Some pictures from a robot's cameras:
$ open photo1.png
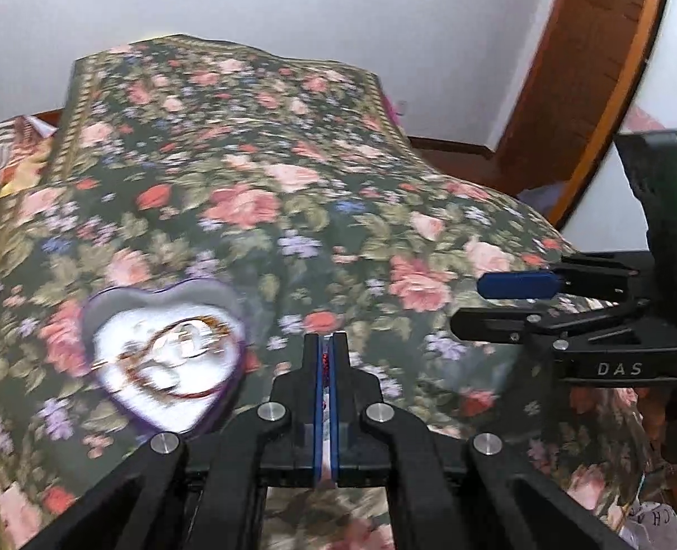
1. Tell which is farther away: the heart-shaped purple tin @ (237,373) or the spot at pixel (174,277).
spot at pixel (174,277)
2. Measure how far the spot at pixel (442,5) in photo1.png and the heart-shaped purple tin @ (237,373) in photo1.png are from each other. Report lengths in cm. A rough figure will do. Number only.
193
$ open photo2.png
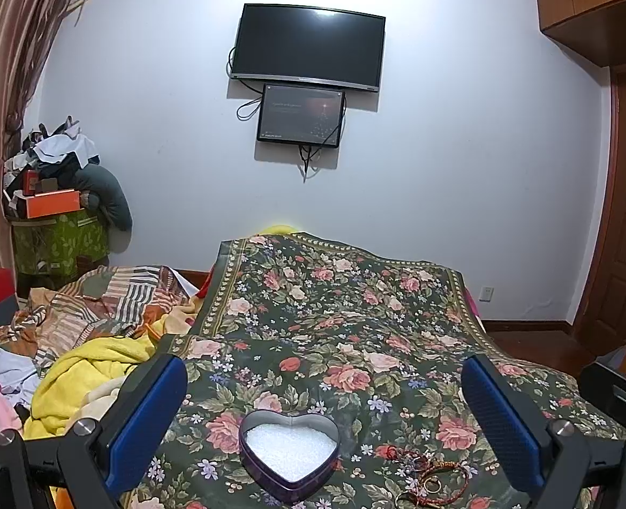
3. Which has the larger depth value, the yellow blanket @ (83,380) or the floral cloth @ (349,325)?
floral cloth
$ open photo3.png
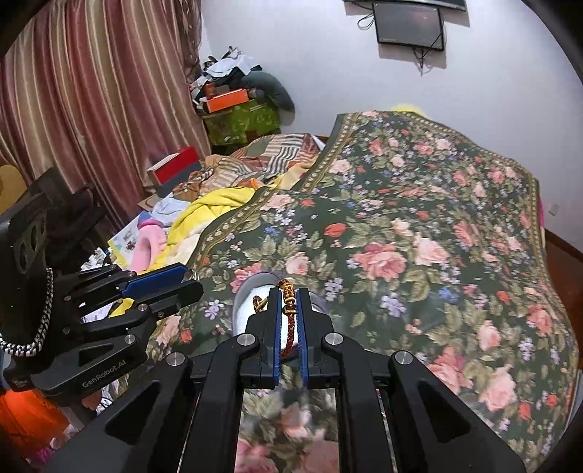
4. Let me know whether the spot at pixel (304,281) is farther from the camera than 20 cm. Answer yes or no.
yes
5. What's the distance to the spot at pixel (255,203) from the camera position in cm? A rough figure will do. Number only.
43
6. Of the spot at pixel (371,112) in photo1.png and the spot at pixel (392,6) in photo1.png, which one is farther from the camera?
spot at pixel (392,6) in photo1.png
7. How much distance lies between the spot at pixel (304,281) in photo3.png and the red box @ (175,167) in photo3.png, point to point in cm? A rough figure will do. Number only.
108
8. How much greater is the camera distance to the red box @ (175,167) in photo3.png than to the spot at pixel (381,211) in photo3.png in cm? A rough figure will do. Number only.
73
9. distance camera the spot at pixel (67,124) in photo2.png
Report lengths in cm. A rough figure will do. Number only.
129
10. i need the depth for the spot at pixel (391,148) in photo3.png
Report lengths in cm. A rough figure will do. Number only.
56
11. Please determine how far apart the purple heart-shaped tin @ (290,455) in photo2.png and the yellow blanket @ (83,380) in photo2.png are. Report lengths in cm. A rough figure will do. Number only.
35
